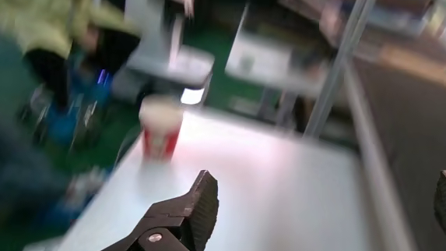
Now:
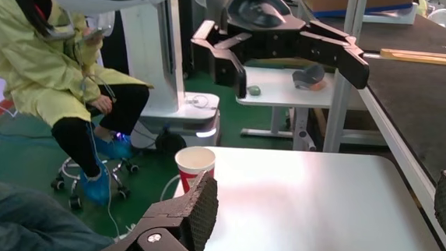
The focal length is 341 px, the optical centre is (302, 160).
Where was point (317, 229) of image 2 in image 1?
[272, 215]
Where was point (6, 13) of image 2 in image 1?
out of view
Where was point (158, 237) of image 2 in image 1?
on the gripper
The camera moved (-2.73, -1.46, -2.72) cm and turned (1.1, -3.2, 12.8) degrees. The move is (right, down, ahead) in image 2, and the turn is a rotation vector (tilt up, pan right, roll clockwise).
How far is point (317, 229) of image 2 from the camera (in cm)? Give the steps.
In image 1: (272, 215)
Lens distortion: small
Without the rotation = (272, 215) rotated by (-1.1, 3.2, -12.8) degrees = (305, 225)
Parallax in x = 305 - 317 = -12 px
Pixels from centre = 305 - 302 = 3 px
Depth = (focal length · move right - pixels from centre · move ahead) / parallax = (341 · (-2.73) - 3 · (-2.72)) / (-12) = (-930.93 - (-8.16)) / (-12) = -922.77 / (-12) = 76.9 cm
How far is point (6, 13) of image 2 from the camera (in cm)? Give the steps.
In image 1: out of view, so can't triangulate
Estimated depth ≈ 136.5 cm
